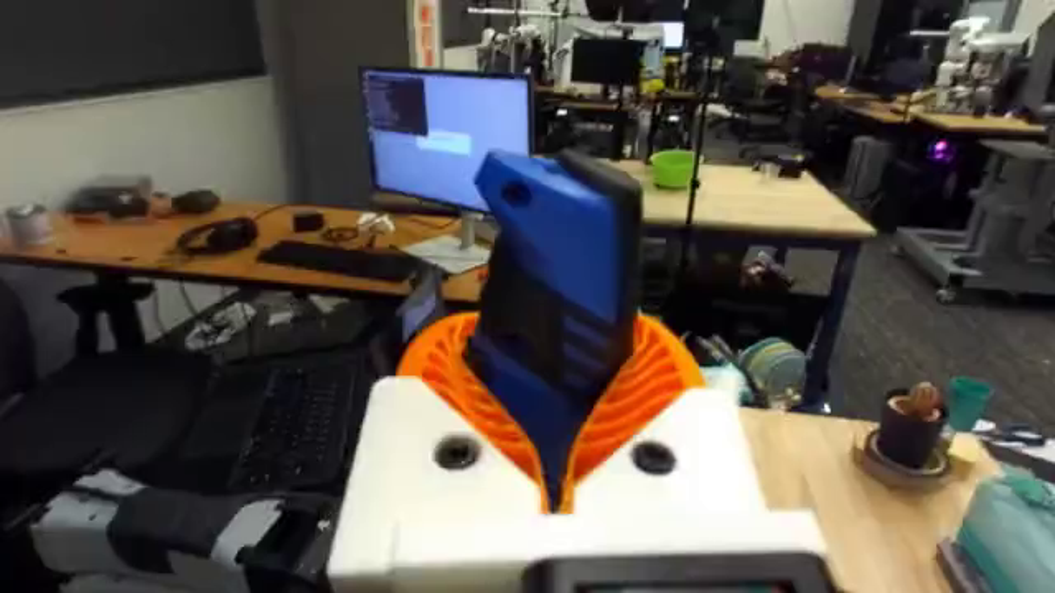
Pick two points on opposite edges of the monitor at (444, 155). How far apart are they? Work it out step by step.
Real size ~ 33.5 cm
Opposite edges: (442, 203), (448, 73)
Size in the image = sqrt((448 - 442)**2 + (203 - 73)**2) = 130 px
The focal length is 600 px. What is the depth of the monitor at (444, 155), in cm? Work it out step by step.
Distance = focal length * real size / size in the image = 600 * 33.5 / 130 = 154.6 cm
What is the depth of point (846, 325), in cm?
299.2
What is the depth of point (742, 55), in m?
5.922
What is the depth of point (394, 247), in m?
1.699
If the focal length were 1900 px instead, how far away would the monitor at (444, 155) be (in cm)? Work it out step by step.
Distance = focal length * real size / size in the image = 1900 * 33.5 / 130 = 489.6 cm
